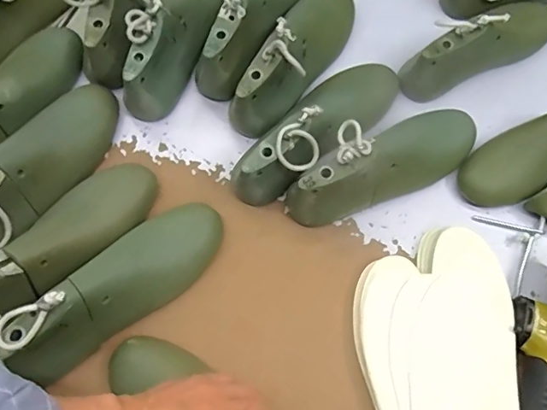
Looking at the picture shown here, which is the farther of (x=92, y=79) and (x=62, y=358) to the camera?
(x=92, y=79)

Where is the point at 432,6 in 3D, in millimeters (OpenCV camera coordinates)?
(227, -285, 666)

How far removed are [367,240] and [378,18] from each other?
0.342 metres

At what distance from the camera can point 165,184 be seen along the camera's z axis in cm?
57.8

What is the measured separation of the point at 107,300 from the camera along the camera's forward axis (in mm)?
468

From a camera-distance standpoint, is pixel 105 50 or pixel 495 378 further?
pixel 105 50

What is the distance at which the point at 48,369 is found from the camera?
0.467 m

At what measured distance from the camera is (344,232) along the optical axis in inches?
21.79

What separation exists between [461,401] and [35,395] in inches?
15.03

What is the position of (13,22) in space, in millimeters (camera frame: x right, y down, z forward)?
(-315, -221, 602)

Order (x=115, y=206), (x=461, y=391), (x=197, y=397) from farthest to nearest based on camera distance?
(x=115, y=206), (x=461, y=391), (x=197, y=397)

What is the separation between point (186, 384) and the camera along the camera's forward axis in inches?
16.80

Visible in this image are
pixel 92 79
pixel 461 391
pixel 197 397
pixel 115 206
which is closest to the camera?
pixel 197 397

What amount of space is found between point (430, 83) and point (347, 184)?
7.47 inches

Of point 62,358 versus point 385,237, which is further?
point 385,237

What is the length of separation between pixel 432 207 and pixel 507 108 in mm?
180

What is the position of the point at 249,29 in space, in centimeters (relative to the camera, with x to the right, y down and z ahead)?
(-2.8, -21.3, 58.1)

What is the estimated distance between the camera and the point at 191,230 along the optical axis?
0.523 meters

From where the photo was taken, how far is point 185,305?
0.530 m

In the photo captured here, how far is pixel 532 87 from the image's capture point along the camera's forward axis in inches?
24.28

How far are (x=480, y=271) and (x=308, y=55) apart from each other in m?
0.325

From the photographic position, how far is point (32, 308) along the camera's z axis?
44.1cm

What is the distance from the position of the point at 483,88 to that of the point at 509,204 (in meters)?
0.165
